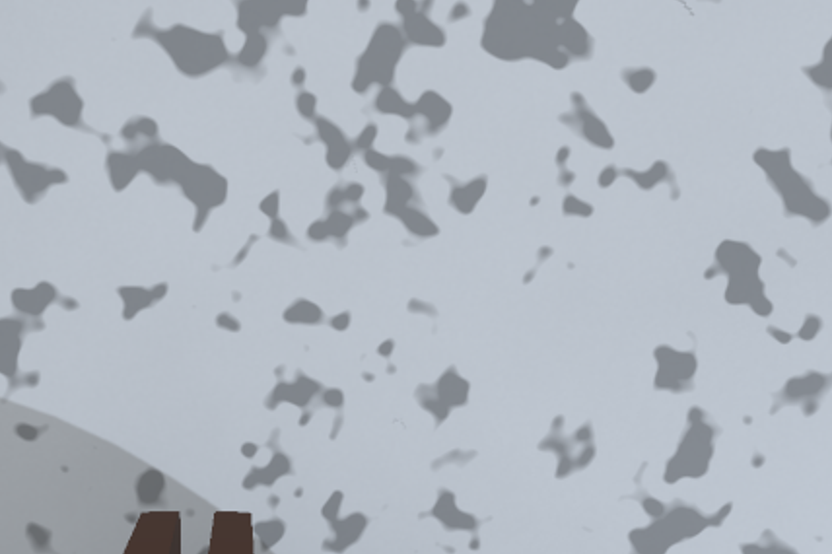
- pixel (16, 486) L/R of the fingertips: left
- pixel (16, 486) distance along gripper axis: 32 millimetres
